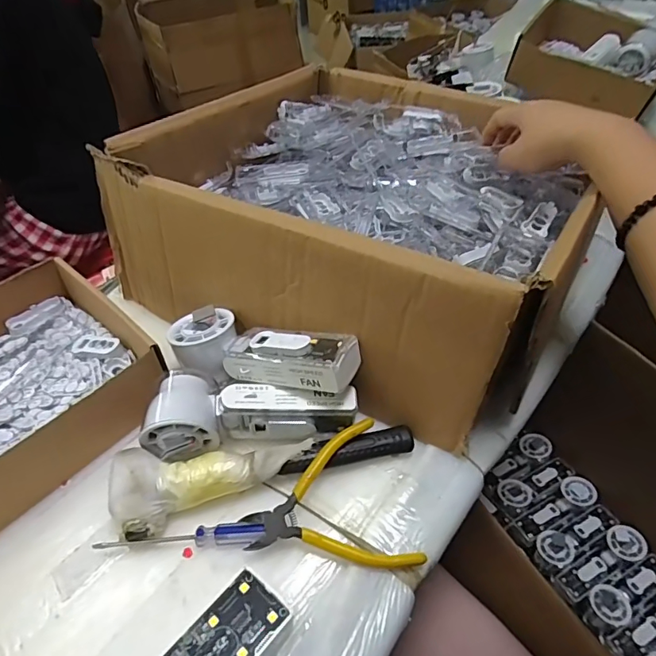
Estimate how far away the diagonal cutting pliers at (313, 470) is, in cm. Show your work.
Opposite edges: (371, 419), (245, 549)
Actual size across the line of sight: about 13.0 cm
Size in the image = sqrt((371 - 245)^2 + (549 - 419)^2) = 181 px
Focal length: about 470 px
Distance from the camera = focal length * actual size / size in the image = 470 * 13.0 / 181 = 33.8 cm
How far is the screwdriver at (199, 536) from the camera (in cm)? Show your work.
Opposite edges: (95, 543), (260, 539)
Actual size across the line of sight: about 11.6 cm
Size in the image = sqrt((260 - 95)^2 + (543 - 539)^2) = 165 px
Distance from the camera = focal length * actual size / size in the image = 470 * 11.6 / 165 = 33.0 cm
